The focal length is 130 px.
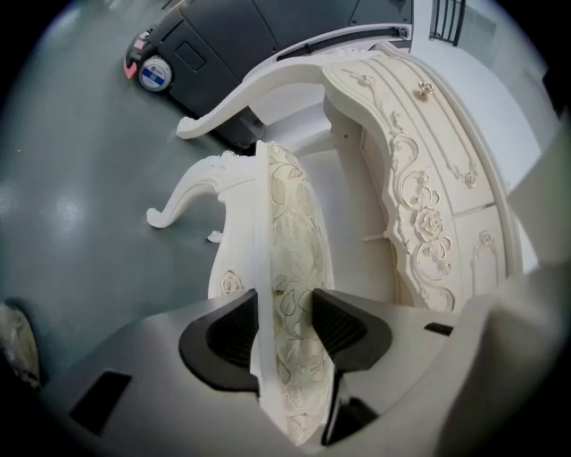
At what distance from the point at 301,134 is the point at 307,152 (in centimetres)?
9.8

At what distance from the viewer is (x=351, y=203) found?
0.426 metres

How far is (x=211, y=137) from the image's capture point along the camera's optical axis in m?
0.503

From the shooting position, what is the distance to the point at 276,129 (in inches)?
24.66

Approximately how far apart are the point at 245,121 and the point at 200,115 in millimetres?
196

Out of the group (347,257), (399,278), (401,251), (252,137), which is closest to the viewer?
(401,251)

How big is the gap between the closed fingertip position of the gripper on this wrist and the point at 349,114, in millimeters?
289

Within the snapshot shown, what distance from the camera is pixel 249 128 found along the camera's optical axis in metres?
0.529

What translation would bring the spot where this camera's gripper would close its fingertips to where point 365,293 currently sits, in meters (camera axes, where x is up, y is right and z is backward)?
(-0.157, 0.246, -0.258)

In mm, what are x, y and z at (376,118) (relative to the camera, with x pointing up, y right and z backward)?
(159, 132, -142)

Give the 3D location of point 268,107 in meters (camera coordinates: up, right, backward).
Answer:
(0.500, -0.071, -0.452)

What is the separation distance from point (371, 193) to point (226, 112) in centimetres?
52.8

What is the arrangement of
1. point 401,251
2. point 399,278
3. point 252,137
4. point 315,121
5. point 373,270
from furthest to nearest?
point 252,137 > point 315,121 > point 373,270 > point 399,278 > point 401,251

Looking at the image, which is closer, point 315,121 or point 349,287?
point 349,287

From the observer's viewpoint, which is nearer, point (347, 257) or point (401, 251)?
point (401, 251)

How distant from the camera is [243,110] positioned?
43.2cm

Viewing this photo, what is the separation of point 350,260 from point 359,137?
42.7 cm

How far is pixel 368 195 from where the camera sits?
1.295 feet

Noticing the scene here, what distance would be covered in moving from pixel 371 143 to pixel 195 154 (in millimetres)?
617

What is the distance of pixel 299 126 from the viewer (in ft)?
1.830

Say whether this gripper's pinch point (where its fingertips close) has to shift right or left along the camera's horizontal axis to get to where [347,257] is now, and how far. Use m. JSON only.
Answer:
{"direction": "right", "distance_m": 0.199}

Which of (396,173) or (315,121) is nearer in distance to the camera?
(396,173)

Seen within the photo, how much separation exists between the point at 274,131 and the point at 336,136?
35.2cm

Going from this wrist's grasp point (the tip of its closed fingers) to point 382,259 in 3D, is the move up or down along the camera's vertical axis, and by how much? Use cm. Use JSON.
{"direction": "down", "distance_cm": 4.5}

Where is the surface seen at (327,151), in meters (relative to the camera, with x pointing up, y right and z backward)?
(0.323, 0.181, -0.516)

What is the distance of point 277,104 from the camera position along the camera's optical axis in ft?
1.474

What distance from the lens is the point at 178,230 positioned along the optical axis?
339 mm
